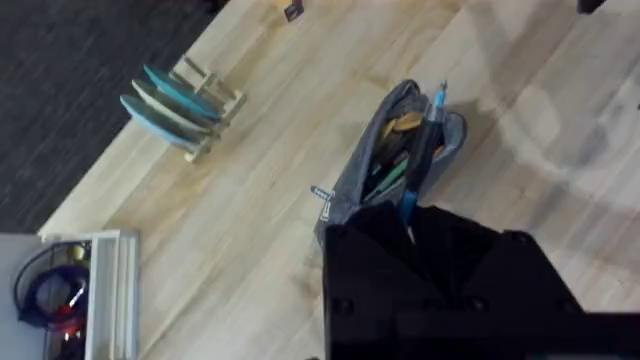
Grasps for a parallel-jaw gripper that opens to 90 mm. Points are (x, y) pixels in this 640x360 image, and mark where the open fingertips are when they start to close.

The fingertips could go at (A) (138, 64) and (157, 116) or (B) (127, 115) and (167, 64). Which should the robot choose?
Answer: B

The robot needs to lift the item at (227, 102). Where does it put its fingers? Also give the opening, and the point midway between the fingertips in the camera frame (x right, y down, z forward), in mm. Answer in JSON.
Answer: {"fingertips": [[140, 130], [160, 67]], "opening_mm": 90, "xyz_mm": [-219, -112, 478]}

